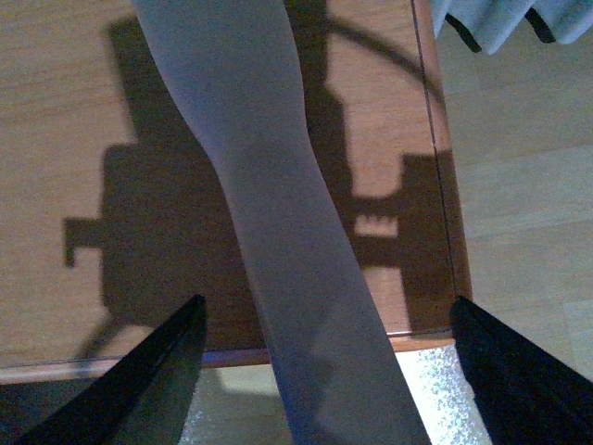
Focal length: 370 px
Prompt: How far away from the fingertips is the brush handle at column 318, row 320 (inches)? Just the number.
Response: 0.3

